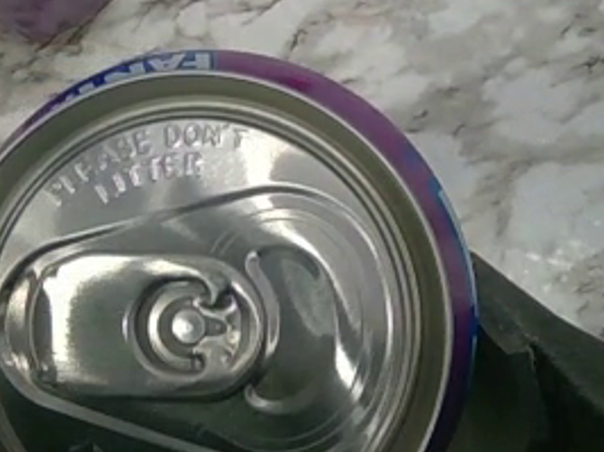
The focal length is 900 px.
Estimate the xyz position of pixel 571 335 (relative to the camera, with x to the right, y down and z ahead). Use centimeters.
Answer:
(3.2, 1.3, 10.8)

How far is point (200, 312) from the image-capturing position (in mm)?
101

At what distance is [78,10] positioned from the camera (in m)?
0.242

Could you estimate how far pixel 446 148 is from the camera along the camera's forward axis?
10.54 inches

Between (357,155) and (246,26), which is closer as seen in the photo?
(357,155)

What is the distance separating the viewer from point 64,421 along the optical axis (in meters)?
0.102

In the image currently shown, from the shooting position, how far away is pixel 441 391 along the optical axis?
102 millimetres

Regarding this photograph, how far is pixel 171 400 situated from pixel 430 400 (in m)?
0.029

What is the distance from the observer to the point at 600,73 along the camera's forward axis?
26.8cm

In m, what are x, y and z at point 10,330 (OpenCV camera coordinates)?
(-0.034, 0.012, 0.102)

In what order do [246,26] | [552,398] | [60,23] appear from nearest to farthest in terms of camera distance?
[552,398], [60,23], [246,26]

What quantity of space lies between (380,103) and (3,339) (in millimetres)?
180

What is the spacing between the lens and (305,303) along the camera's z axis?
0.102 m

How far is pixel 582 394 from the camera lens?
0.289 feet

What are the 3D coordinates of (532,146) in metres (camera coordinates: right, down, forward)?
(0.069, -0.024, 0.269)

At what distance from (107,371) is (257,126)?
3.3 cm

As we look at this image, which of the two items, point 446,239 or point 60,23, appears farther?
point 60,23

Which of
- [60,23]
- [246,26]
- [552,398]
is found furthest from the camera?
[246,26]

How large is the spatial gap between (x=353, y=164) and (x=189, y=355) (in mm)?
28

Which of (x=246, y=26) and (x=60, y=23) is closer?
(x=60, y=23)

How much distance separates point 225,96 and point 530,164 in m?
0.183

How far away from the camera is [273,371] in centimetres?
10.1
